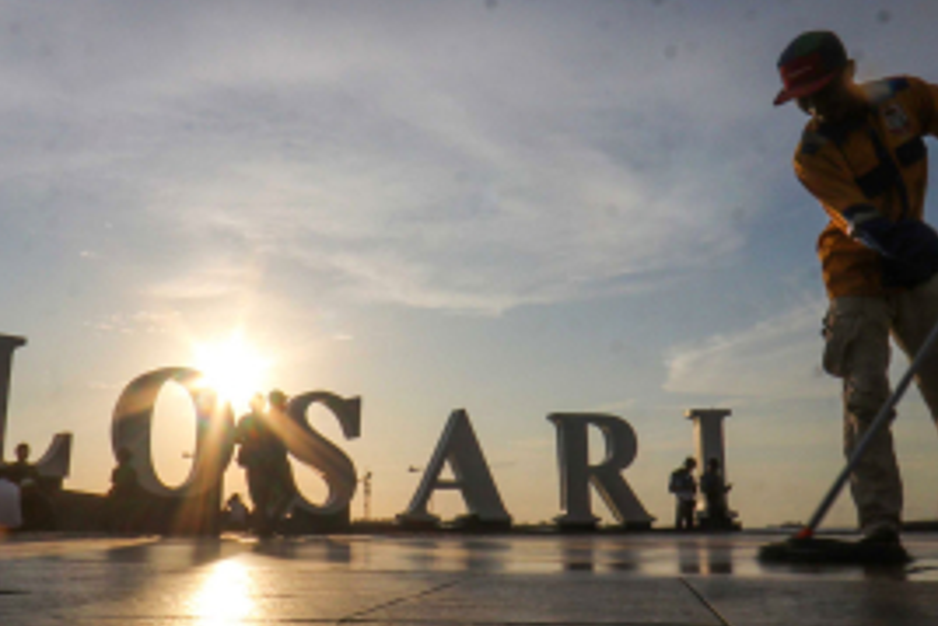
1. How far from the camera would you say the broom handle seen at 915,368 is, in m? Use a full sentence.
Relative to the camera, the broom handle seen at 915,368 sits at a depth of 4.44 metres.
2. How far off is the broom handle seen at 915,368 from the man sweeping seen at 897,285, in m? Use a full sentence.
The distance of the man sweeping seen at 897,285 from the broom handle seen at 915,368 is about 0.29 metres.
